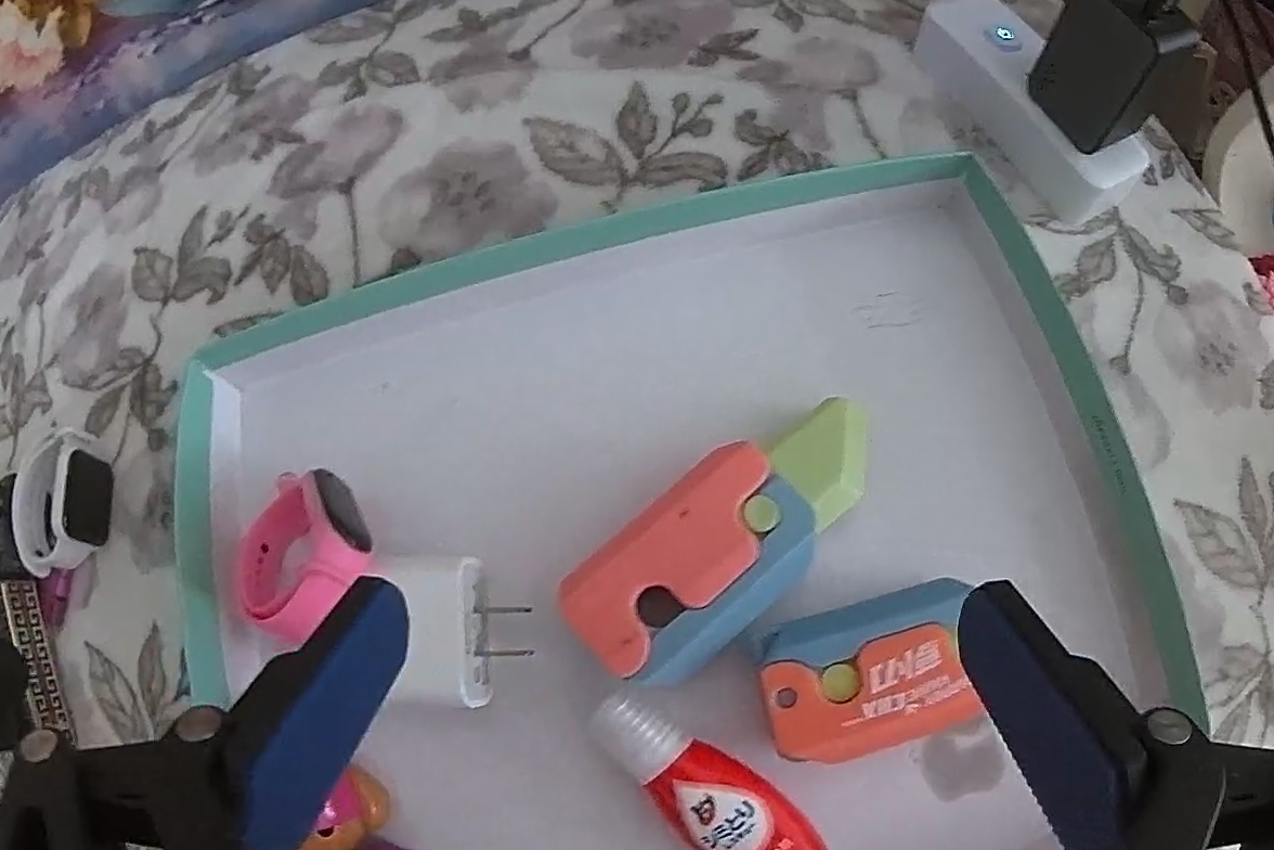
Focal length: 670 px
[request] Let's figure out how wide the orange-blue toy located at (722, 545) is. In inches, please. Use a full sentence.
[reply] The breadth of the orange-blue toy located at (722, 545) is about 1.7 in.
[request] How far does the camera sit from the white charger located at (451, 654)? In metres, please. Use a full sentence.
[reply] Along the camera's viewing axis, the white charger located at (451, 654) is 0.157 m out.
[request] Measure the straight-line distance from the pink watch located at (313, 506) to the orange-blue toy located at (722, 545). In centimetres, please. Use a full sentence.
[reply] The pink watch located at (313, 506) and the orange-blue toy located at (722, 545) are 11.3 cm apart.
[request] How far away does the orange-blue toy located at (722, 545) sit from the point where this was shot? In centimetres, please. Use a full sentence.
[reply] The z-distance from the camera to the orange-blue toy located at (722, 545) is 17.3 cm.
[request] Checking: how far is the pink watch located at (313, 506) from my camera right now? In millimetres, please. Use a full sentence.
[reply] Along the camera's viewing axis, the pink watch located at (313, 506) is 163 mm out.
